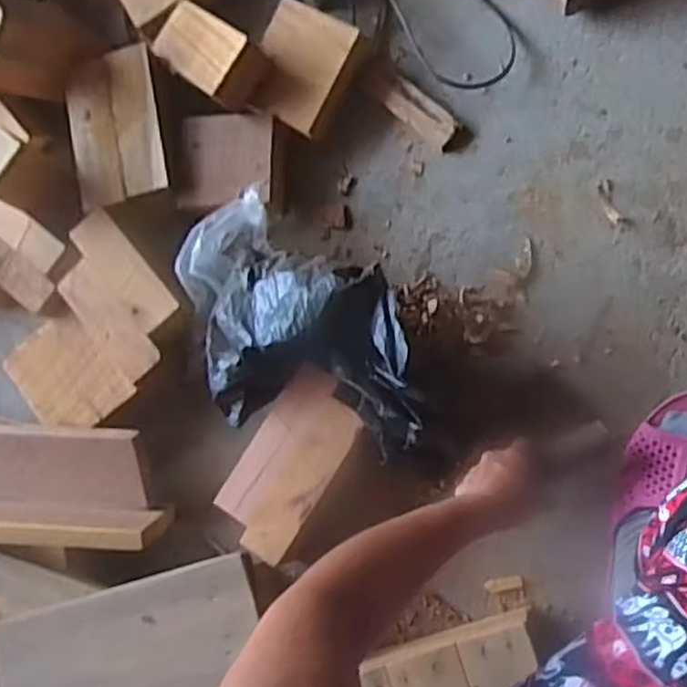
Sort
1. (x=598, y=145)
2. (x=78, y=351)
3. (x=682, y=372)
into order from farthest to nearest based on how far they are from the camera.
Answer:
(x=78, y=351), (x=598, y=145), (x=682, y=372)

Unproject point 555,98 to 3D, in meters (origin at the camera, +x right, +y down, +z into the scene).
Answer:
(0.235, -0.264, 0.801)

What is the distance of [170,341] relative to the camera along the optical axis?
81.9 cm

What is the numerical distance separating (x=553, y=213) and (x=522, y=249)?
0.168ft

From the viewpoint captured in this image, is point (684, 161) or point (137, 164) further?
point (137, 164)

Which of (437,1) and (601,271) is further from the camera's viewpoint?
(437,1)

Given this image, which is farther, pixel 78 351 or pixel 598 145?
pixel 78 351

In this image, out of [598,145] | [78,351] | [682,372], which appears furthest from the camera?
[78,351]

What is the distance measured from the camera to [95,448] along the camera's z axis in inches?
31.40

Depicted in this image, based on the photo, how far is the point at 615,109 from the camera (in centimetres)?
77.8

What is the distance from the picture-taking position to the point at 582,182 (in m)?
0.773

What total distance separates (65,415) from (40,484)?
80 mm

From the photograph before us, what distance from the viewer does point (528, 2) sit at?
833mm

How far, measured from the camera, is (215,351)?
747mm

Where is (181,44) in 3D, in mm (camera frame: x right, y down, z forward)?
(-171, -326, 892)

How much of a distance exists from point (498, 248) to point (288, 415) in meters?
0.291

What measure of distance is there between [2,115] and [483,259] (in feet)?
1.880

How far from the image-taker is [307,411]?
759 millimetres

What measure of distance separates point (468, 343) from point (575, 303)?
12.3cm

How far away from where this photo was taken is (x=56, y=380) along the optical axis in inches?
33.91

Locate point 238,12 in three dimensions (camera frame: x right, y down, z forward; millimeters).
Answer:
(-107, -358, 879)

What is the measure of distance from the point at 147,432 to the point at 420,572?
1.440 ft

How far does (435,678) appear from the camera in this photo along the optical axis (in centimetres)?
62.8
